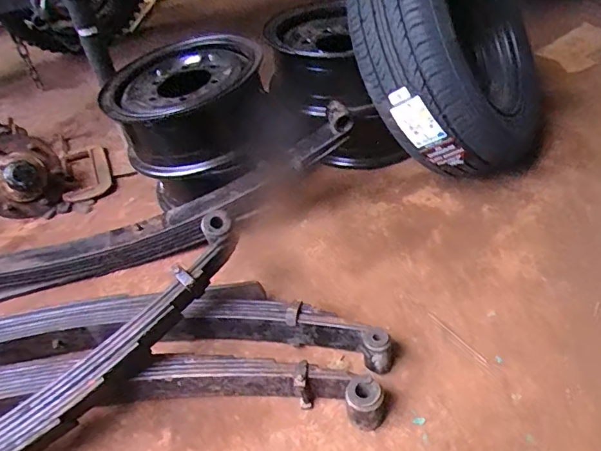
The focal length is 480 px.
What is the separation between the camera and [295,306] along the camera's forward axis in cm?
93.1

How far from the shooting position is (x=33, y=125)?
2.16m

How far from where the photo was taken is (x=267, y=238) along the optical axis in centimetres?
114.9

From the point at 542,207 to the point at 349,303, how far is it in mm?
565

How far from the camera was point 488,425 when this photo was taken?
0.82 meters

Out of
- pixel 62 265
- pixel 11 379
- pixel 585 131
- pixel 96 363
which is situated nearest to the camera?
pixel 96 363

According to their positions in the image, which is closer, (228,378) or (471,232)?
(228,378)

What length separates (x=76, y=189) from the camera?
140.6cm

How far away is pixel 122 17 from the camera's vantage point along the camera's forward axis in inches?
84.26

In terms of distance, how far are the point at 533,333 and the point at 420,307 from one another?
0.22m

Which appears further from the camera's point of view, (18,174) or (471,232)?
(18,174)

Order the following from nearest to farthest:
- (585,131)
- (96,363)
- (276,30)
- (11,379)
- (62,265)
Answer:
(96,363) < (11,379) < (62,265) < (276,30) < (585,131)

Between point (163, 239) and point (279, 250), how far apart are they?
28.5 cm

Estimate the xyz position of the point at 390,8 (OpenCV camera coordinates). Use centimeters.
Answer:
(17.9, -43.4, 96.5)

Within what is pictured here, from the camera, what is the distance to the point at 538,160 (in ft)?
4.41

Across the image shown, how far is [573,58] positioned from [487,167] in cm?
101.7

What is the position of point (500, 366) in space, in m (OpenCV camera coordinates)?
(0.375, 0.265, 0.904)

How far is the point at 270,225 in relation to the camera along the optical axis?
3.856ft

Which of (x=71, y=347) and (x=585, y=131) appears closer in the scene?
(x=71, y=347)

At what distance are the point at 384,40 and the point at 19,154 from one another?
987 mm

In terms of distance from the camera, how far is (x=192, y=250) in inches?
47.13

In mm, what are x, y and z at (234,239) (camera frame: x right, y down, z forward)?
(-123, 26, 902)

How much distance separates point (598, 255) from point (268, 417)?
0.80 m
